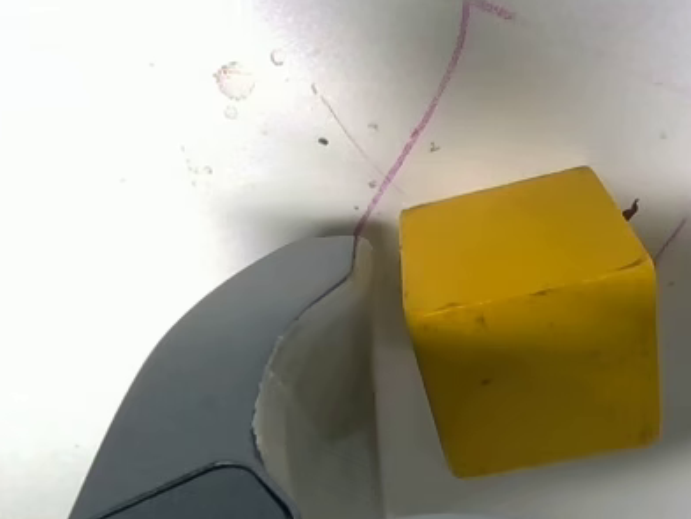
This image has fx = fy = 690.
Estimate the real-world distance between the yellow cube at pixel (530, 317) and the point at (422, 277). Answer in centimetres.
2.0cm

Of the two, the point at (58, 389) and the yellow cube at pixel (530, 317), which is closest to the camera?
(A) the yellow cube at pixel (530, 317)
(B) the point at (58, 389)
(A)

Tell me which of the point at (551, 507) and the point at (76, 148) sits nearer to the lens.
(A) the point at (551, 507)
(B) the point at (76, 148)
(B)

